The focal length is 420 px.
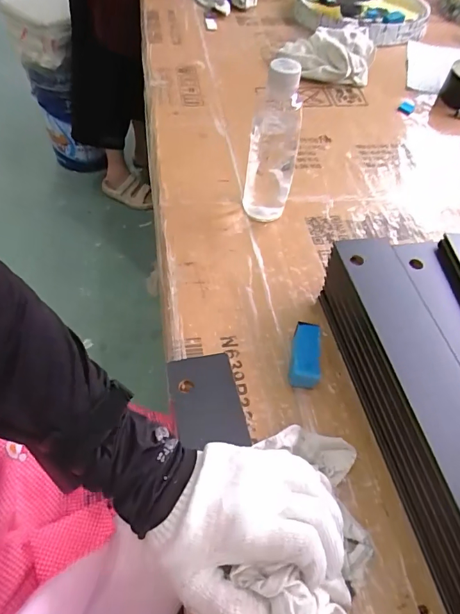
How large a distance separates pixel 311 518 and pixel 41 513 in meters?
0.257

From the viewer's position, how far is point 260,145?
0.465 m

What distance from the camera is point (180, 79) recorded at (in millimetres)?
753

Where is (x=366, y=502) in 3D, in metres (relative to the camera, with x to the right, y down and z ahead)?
(0.116, 0.167, 0.356)

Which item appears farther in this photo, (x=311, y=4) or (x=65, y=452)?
(x=311, y=4)

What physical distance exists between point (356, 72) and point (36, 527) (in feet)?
2.582

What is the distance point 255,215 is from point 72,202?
52.31 inches

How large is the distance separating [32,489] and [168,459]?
171 mm

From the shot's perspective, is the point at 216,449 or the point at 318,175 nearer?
the point at 216,449

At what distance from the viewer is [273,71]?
1.336ft

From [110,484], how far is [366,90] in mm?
725

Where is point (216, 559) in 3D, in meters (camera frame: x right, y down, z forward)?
(-0.009, 0.165, 0.273)

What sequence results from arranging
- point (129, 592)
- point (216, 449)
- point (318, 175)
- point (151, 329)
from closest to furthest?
point (216, 449)
point (129, 592)
point (318, 175)
point (151, 329)

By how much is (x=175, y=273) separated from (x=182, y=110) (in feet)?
1.136

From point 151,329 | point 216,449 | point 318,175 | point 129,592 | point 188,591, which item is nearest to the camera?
point 188,591

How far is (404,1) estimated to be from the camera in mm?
832

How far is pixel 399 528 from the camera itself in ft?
1.132

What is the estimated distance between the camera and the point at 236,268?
1.623 feet

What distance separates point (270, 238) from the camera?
534 mm

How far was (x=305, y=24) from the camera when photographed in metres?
0.821

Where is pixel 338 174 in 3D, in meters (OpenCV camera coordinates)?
(0.155, -0.188, 0.593)

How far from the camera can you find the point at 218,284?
480 millimetres

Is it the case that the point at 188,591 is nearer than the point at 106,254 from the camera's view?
Yes
